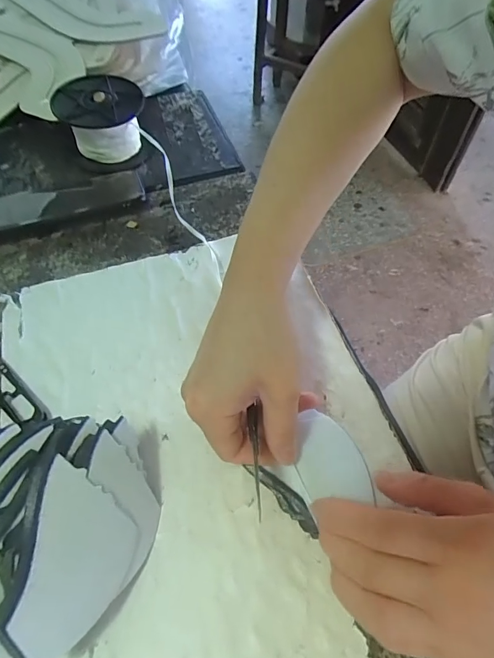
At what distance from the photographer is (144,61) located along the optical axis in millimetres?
566

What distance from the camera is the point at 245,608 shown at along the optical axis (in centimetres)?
22.9

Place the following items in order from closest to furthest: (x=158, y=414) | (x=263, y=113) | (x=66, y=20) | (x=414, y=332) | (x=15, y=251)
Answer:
1. (x=158, y=414)
2. (x=15, y=251)
3. (x=66, y=20)
4. (x=414, y=332)
5. (x=263, y=113)

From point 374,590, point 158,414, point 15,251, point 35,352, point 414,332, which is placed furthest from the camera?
point 414,332

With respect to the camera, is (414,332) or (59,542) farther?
(414,332)

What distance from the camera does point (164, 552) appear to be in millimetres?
244

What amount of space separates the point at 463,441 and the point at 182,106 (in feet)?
1.726

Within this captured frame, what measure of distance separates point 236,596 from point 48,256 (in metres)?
0.323

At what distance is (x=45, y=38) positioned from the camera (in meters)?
0.533

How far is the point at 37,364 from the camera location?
1.041 ft

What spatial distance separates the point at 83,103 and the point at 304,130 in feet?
0.949

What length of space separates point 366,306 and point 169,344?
1069mm

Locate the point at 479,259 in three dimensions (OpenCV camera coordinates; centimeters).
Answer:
(80.8, -24.0, 142.0)

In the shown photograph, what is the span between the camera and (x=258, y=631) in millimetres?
224

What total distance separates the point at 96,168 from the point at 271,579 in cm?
43.9

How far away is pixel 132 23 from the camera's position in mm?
565

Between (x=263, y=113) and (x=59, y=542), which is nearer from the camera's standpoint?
(x=59, y=542)

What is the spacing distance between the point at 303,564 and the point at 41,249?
1.131 ft

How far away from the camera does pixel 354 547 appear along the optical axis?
0.211m

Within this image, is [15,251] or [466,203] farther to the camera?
[466,203]

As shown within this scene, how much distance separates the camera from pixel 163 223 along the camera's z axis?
0.406 meters

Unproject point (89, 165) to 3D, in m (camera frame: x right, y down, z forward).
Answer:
(-0.179, -0.185, 0.465)

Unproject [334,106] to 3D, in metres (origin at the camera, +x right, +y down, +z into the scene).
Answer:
(0.060, -0.152, 0.280)
